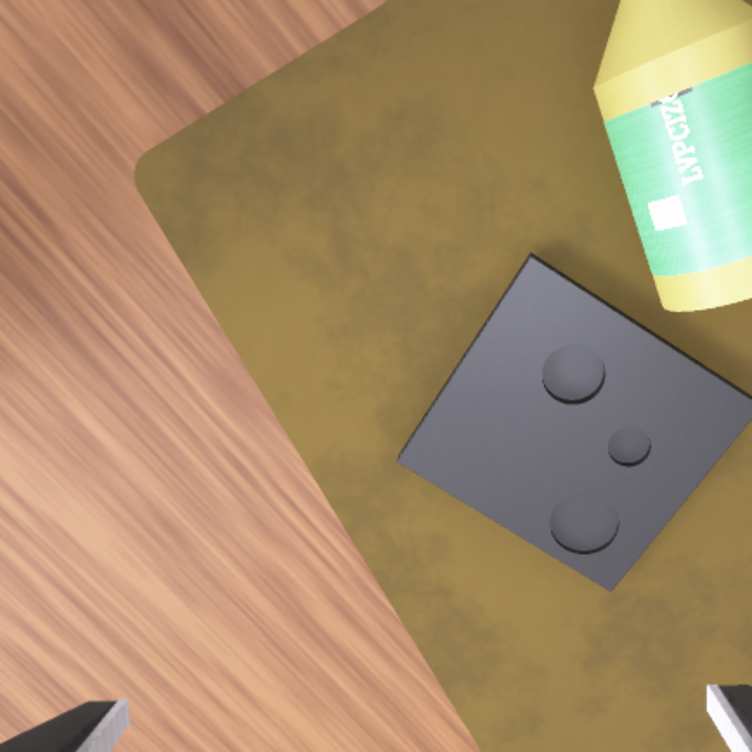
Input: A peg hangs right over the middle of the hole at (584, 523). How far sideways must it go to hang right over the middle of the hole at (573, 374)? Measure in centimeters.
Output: around 7.5 cm
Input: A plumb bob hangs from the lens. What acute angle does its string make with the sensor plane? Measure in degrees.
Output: around 71 deg
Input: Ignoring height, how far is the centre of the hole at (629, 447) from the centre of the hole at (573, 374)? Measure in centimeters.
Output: around 4.4 cm
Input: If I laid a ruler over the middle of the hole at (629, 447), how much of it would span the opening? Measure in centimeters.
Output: around 2.0 cm
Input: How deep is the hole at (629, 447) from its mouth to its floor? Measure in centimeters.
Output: around 0.5 cm
